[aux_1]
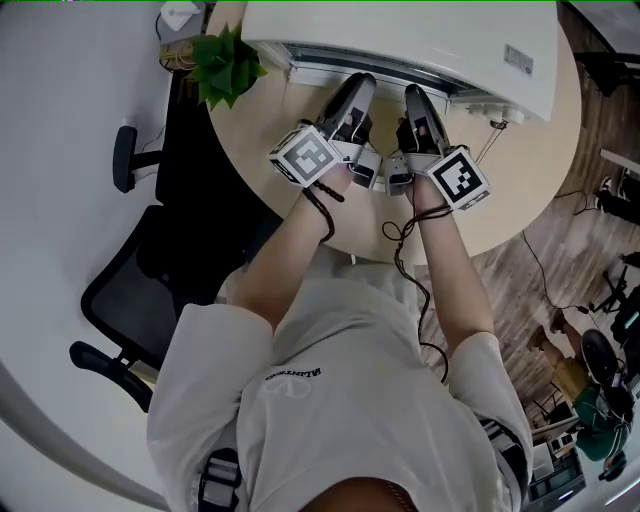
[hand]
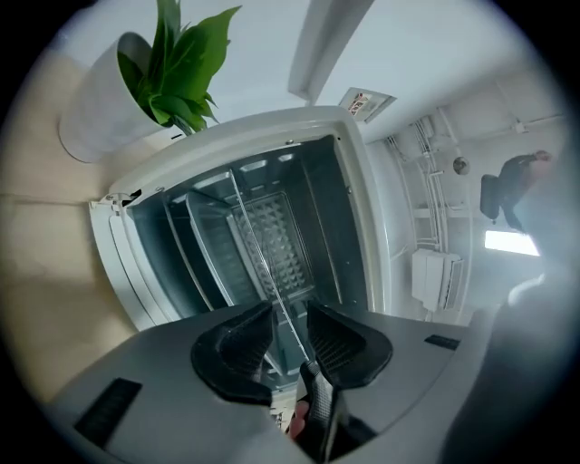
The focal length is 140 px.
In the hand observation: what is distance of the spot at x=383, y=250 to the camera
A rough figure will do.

0.13 meters.

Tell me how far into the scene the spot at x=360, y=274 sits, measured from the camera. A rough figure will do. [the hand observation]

0.15 meters.

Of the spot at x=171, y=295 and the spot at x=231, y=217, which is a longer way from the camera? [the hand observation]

The spot at x=231, y=217.

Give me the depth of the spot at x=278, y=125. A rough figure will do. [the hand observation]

0.09 meters.

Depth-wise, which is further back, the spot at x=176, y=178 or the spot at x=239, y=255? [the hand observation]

The spot at x=239, y=255.

